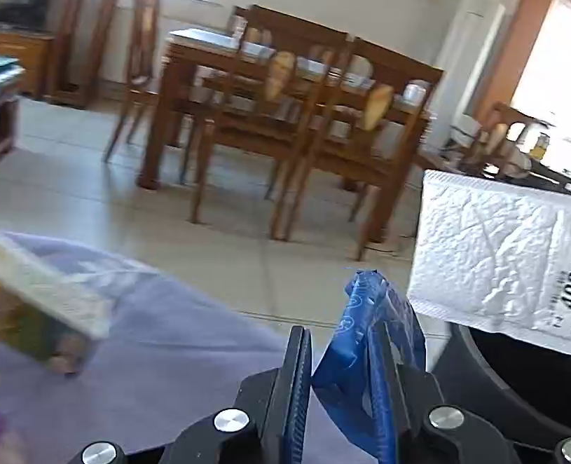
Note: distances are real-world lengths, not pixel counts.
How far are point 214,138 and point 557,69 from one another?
3613mm

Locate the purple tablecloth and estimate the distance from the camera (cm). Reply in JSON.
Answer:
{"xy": [209, 326], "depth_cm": 31.3}

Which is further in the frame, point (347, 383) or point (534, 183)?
point (534, 183)

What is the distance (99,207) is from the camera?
1789 millimetres

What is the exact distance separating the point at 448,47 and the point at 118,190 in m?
2.826

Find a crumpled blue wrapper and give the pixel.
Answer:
(367,326)

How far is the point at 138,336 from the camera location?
11.17 inches

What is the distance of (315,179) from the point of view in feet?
9.536

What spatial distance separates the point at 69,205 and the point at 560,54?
14.253 feet

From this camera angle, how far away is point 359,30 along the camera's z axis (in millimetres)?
3338

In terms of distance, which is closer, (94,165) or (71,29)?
(94,165)

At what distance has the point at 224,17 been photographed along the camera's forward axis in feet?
10.401

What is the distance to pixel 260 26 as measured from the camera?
5.094 ft

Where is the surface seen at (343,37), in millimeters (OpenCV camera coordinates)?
(213, -767, 1577)

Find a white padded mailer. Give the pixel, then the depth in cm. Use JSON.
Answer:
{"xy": [518, 270], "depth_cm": 22.4}

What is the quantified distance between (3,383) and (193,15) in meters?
3.488

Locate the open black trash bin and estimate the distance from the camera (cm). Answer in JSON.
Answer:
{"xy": [553, 389], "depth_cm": 49.9}

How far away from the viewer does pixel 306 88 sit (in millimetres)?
1751

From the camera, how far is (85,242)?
1.541m

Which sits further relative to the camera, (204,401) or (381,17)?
(381,17)

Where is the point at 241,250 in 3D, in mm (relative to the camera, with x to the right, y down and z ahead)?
(-189, 79, 1849)
